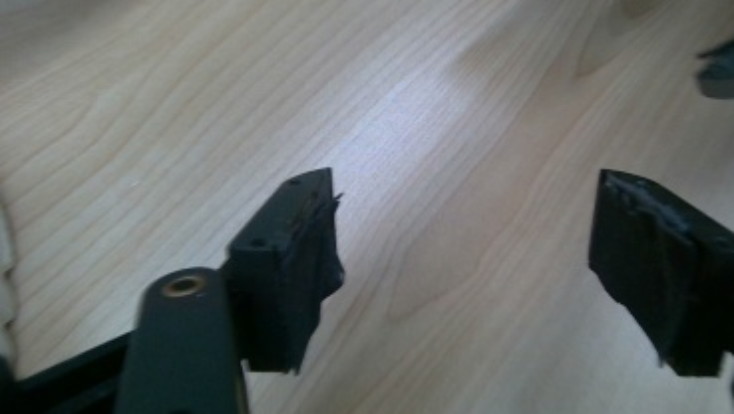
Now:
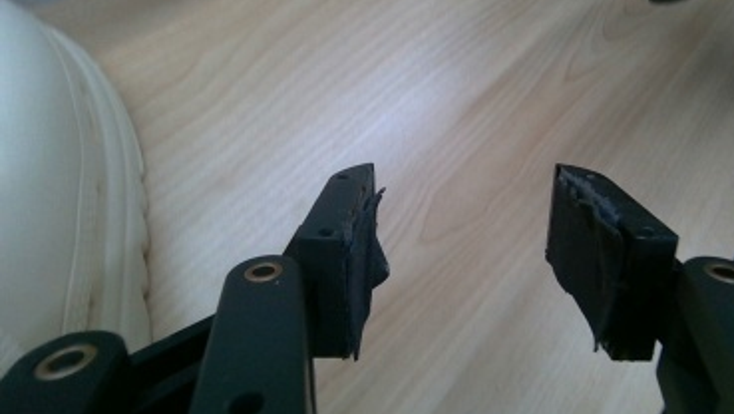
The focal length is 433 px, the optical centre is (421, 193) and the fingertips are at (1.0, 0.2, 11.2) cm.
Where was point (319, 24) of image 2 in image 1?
[249, 40]
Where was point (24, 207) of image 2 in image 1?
out of view
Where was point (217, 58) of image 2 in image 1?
[117, 98]
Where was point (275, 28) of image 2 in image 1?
[193, 52]
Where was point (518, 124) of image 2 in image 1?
[516, 142]
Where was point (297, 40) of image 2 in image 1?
[221, 64]
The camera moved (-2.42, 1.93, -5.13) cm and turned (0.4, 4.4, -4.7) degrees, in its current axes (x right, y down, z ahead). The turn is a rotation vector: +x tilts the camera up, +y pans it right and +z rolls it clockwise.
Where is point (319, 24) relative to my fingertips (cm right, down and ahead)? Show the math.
Same point in image 1: (249, 40)
Lens distortion: small
Corrected for the turn = (249, 40) rotated by (-0.4, -4.4, 4.7) degrees = (223, 23)
Disparity in x = 223 - 319 = -96 px
Pixels from centre = 223 - 421 = -198 px
Depth = (focal length * move right - pixels from centre * move ahead) / disparity = (433 * (-2.42) - (-198) * (-5.13)) / (-96) = (-1047.86 - 1015.74) / (-96) = -2063.6 / (-96) = 21.5 cm
Right of the camera = (x - centre x) * depth / focal length = (319 - 421) * 21.5 / 433 = -5.1 cm
Down from the camera = (y - centre y) * depth / focal length = (24 - 193) * 21.5 / 433 = -8.4 cm
From the fingertips = (right, down, depth) - fingertips = (-5.1, -8.4, 21.5) - (1.0, 0.2, 11.2) = (-6.1, -8.6, 10.3) cm
Between the fingers? no
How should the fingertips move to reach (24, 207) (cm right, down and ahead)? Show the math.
Same point in image 1: out of view, so can't triangulate
Estimated depth ~ 14.9 cm
Right of the camera = (x - centre x) * depth / focal length = (24 - 421) * 14.9 / 433 = -13.7 cm
Down from the camera = (y - centre y) * depth / focal length = (207 - 193) * 14.9 / 433 = 0.5 cm
From the fingertips = (right, down, depth) - fingertips = (-13.7, 0.5, 14.9) - (1.0, 0.2, 11.2) = (-14.7, 0.3, 3.7) cm
Between the fingers? no
